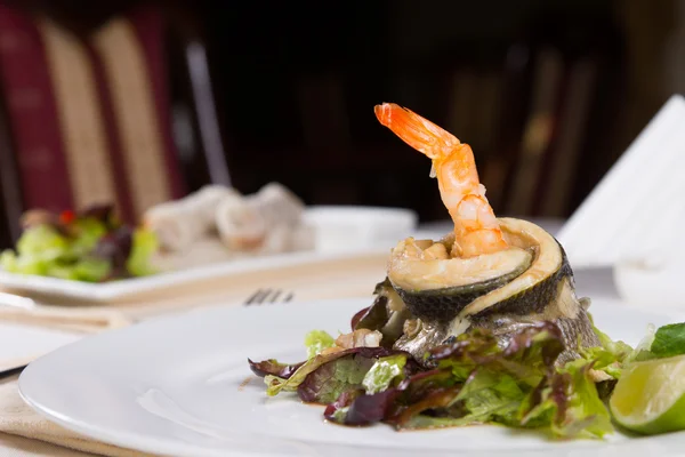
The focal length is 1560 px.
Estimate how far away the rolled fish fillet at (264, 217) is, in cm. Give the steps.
Edges: (214, 215), (301, 215)
True span ≈ 5.0 cm
Apparent span = 301 − 214 = 87 px
Depth = focal length × true span ÷ apparent span = 1560 × 5.0 ÷ 87 = 89.7 cm
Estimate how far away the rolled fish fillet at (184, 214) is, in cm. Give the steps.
Edges: (145, 227), (237, 193)
True span ≈ 5.6 cm
Apparent span = √((237 − 145)² + (227 − 193)²) = 98 px
Depth = focal length × true span ÷ apparent span = 1560 × 5.6 ÷ 98 = 89.1 cm
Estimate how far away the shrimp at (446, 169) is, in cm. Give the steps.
Edges: (394, 103), (482, 254)
True span ≈ 5.4 cm
Apparent span = √((482 − 394)² + (254 − 103)²) = 175 px
Depth = focal length × true span ÷ apparent span = 1560 × 5.4 ÷ 175 = 48.1 cm
